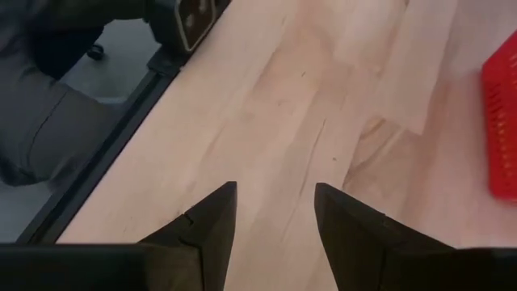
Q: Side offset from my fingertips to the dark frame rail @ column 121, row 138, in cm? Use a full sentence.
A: The side offset from the fingertips to the dark frame rail @ column 121, row 138 works out to 10.5cm to the left.
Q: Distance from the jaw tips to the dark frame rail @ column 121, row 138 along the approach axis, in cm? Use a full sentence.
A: In the pointing direction, the distance still to close between the jaws and the dark frame rail @ column 121, row 138 is 7.9cm.
